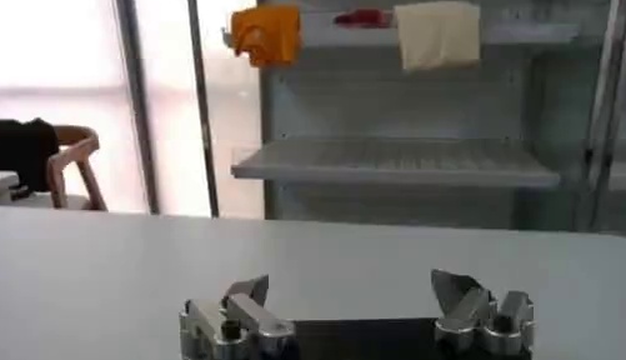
point [612, 243] depth (from camera) (m)	0.51
distance point [421, 1] to point [161, 119] (m)	1.24
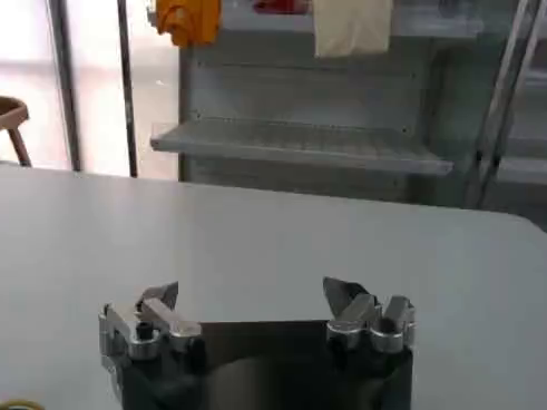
point [25, 129] depth (from camera) (m)	1.89
distance point [25, 129] to point [18, 223] (m)	1.84
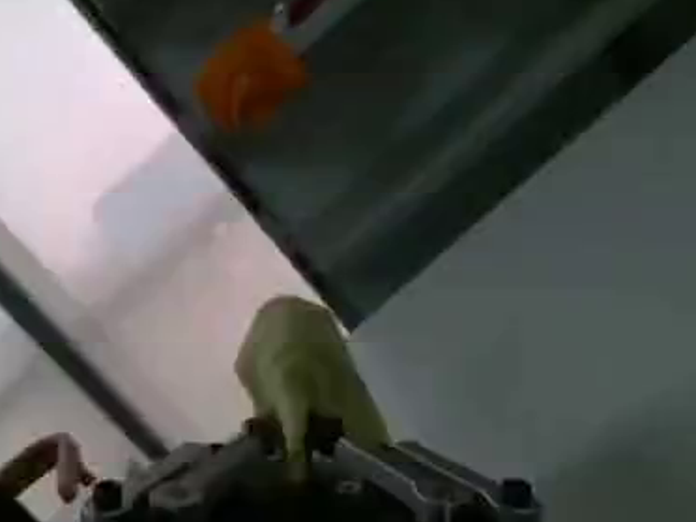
point [537, 369] depth (from camera) (m)	0.41
distance point [556, 412] to point [264, 238] (m)	1.40
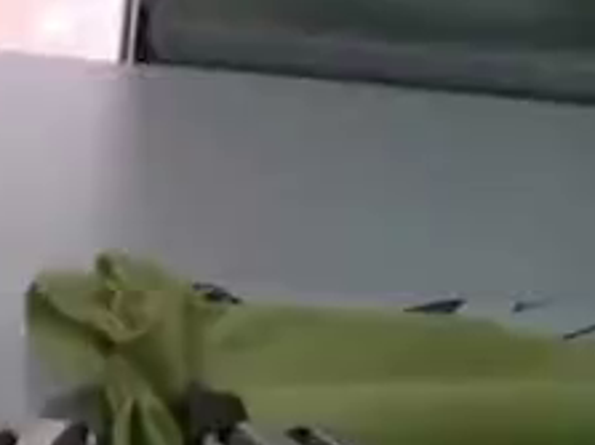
point [164, 22] depth (from camera) (m)	1.19
distance point [164, 22] to point [54, 25] (m)	0.59
